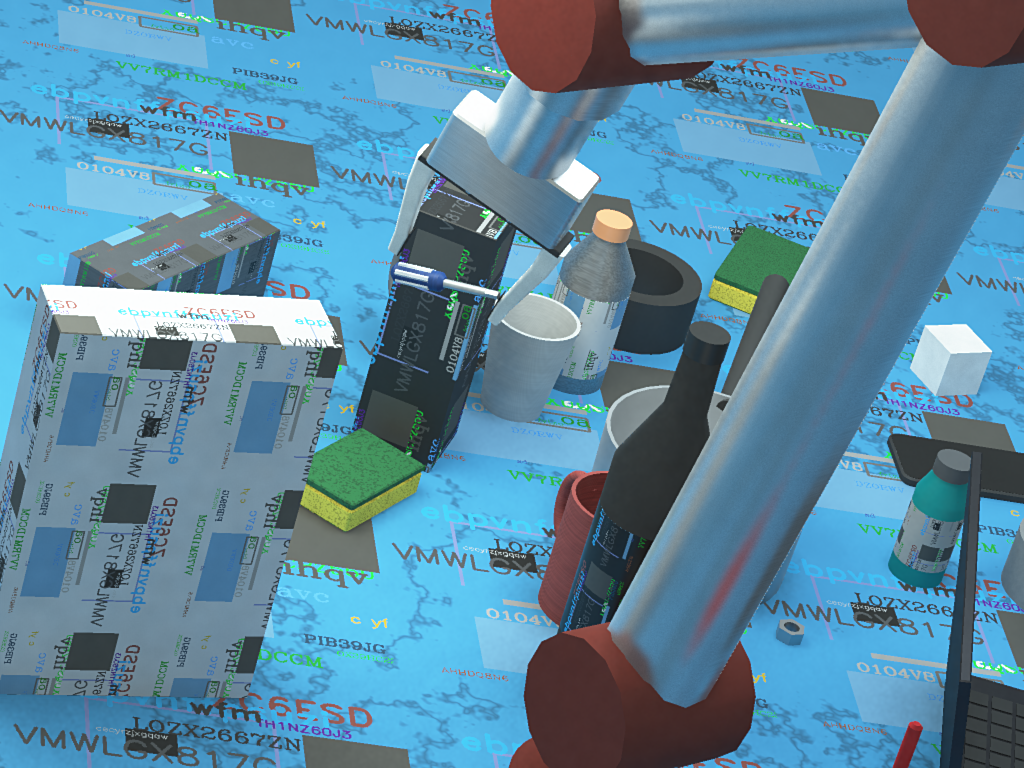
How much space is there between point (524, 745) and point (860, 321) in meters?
0.472

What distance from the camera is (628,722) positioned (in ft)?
8.780

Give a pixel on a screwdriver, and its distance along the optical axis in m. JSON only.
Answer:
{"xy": [434, 280], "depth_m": 2.856}

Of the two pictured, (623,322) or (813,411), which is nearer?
(813,411)

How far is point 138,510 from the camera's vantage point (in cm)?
270.9

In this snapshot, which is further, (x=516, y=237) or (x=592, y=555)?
(x=516, y=237)

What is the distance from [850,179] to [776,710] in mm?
627

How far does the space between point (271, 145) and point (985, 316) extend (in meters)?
0.649

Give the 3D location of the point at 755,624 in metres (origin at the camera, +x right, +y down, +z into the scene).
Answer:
(0.184, 0.182, 3.079)

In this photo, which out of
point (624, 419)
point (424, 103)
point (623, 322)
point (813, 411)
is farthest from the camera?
point (424, 103)

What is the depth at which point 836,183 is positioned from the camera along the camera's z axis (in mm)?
3758

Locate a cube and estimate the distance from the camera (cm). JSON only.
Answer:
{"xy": [950, 360], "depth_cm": 344.2}

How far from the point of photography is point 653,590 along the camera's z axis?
2661mm

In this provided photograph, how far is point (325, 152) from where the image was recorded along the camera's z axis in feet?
11.653

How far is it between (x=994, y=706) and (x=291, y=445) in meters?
0.635

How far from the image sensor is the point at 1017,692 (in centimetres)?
306.9

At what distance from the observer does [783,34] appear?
2.492m

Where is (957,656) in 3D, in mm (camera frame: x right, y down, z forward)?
(308, 188, 2813)

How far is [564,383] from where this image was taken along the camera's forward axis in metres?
3.299
